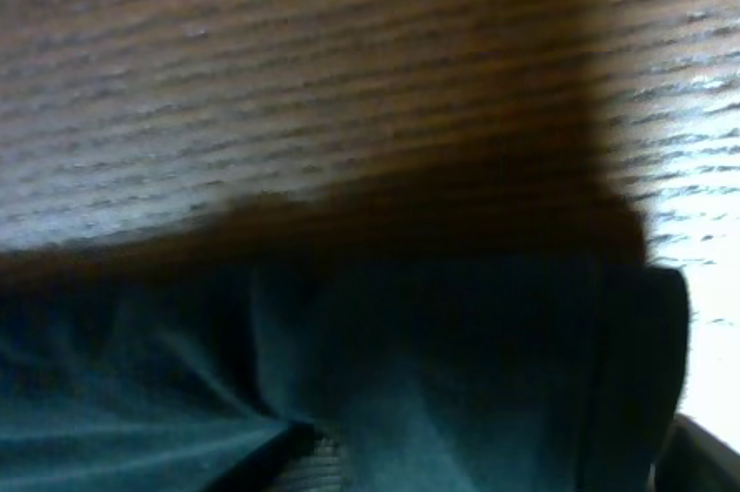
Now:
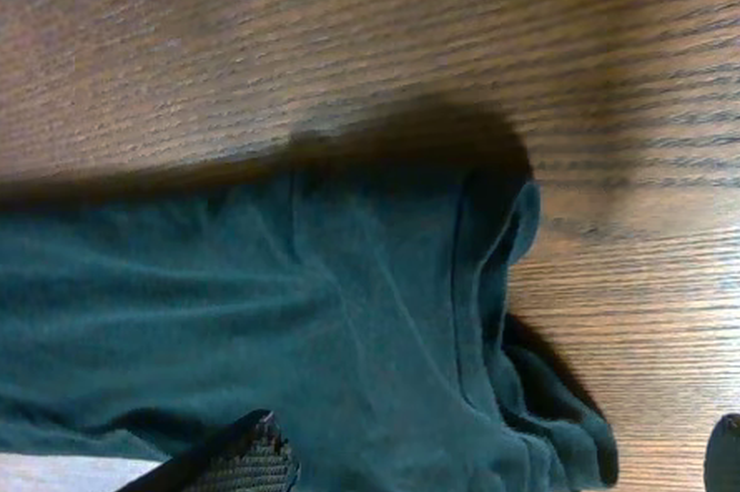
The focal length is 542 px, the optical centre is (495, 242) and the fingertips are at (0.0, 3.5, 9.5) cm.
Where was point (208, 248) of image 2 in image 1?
[83, 404]
